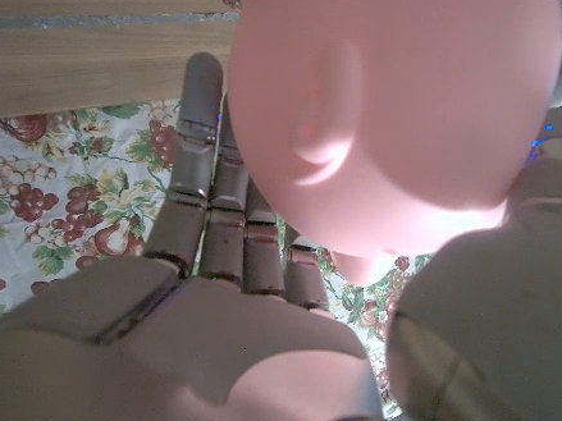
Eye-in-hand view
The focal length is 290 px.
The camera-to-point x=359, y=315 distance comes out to 69.9 centimeters.
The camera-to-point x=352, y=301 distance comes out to 69.5 centimeters.
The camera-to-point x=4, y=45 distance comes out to 34.3 centimeters.
